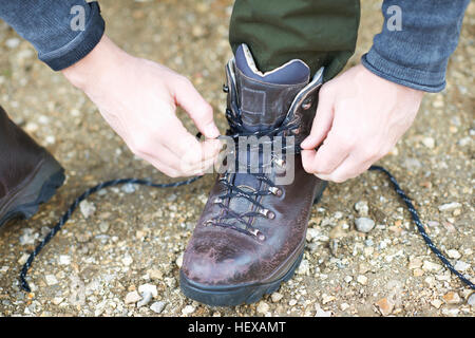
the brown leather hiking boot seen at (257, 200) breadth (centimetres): 9.4
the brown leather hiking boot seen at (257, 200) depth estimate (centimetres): 73.0
